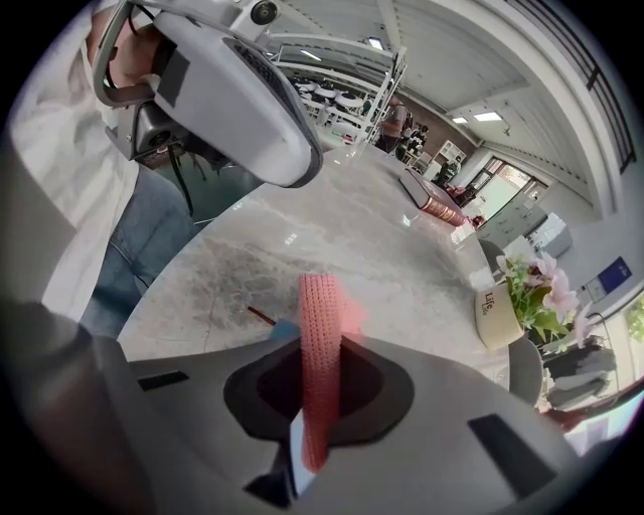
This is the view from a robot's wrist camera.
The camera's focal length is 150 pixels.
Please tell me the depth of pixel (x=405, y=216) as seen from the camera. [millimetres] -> I'd say 305 millimetres.
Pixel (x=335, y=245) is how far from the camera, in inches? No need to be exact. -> Around 7 inches.
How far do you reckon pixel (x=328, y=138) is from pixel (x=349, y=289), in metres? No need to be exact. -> Just about 2.22 metres.
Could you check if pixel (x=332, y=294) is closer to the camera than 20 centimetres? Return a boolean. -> True
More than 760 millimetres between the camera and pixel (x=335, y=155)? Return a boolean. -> False
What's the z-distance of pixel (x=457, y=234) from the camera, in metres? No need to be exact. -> Roughly 0.39 metres.
